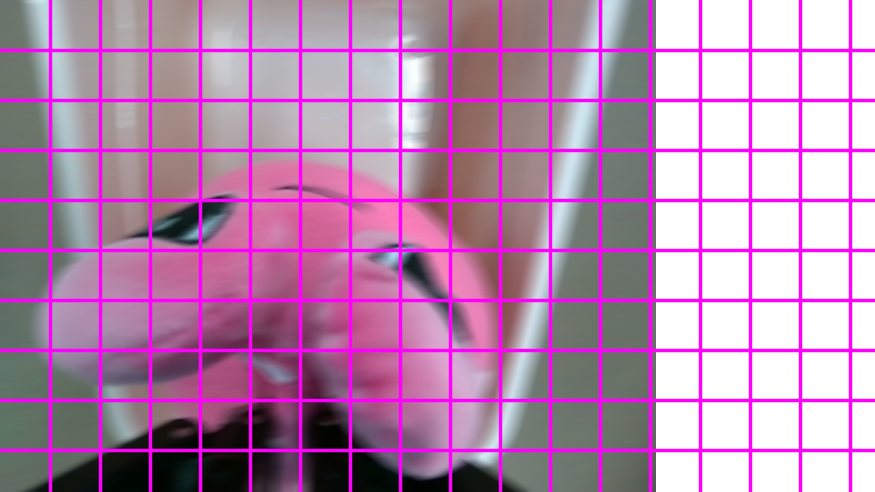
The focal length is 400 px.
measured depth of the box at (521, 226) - 21.3 cm.
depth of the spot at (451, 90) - 29.9 cm.
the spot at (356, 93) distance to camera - 30.3 cm.
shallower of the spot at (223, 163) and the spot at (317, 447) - The spot at (317, 447).
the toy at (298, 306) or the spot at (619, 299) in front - The toy at (298, 306).
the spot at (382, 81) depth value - 30.0 cm.
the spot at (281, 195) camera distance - 13.8 cm.
